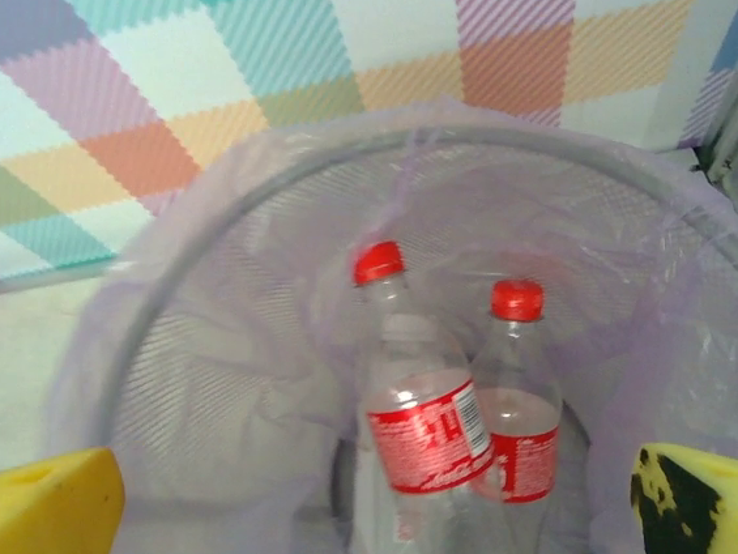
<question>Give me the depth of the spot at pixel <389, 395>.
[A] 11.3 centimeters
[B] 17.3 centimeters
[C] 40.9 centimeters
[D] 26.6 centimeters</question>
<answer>[D]</answer>
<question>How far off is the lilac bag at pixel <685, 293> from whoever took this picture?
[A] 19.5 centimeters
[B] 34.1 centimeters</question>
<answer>[A]</answer>
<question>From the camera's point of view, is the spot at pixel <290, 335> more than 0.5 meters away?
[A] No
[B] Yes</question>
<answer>[A]</answer>
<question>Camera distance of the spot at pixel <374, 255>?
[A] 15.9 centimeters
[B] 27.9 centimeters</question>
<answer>[B]</answer>
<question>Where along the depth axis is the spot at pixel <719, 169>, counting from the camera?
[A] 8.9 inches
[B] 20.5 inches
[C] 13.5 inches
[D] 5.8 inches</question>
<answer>[B]</answer>
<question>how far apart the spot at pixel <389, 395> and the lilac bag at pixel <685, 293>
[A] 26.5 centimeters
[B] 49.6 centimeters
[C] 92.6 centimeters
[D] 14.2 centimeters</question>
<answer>[D]</answer>
